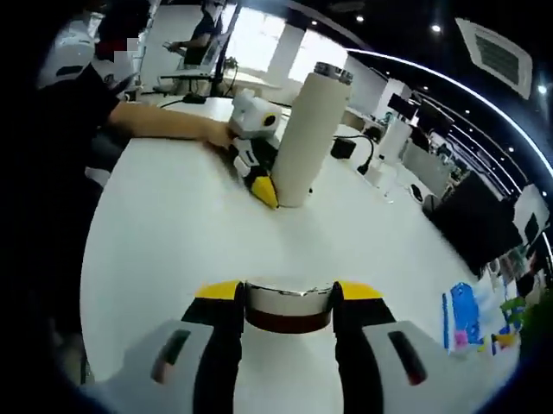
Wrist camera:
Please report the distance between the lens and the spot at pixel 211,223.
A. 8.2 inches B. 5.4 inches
A

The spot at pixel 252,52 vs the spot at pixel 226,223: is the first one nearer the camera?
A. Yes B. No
B

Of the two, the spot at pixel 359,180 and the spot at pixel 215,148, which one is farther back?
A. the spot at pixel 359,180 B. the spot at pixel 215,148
A

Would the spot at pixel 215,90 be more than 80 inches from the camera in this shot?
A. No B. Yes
A

